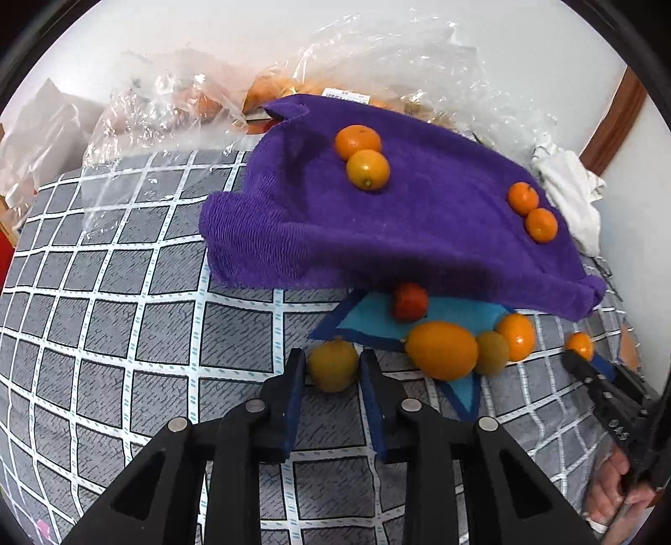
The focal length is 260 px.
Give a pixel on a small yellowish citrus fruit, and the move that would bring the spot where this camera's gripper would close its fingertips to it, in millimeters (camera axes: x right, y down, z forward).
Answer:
(334, 365), offset (1, -3, -21)

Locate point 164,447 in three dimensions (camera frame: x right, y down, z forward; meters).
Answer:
(-0.048, 0.045, 0.053)

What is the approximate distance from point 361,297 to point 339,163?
0.127 metres

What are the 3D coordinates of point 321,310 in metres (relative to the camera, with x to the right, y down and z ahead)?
(-0.006, 0.010, 0.141)

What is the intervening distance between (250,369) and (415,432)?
81 millimetres

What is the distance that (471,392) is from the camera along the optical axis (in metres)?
0.133

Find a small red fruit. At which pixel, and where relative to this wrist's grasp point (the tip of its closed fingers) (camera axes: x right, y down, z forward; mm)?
[410, 301], offset (42, -30, 3)

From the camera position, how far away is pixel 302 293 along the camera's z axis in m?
0.144

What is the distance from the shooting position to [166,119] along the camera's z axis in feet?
0.541

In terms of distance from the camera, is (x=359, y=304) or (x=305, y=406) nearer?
(x=305, y=406)

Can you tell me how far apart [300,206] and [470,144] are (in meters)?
0.247

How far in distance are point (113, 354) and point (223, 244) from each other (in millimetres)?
91

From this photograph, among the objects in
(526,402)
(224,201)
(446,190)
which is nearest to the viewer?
(224,201)

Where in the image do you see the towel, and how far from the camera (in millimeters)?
[399,227], 180 millimeters

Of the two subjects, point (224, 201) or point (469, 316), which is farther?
point (469, 316)

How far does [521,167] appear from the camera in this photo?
25.9 centimetres

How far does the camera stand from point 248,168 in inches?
5.45

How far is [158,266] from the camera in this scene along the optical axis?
13.2 centimetres

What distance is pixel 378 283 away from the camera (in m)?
0.144

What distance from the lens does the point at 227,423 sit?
0.220 feet
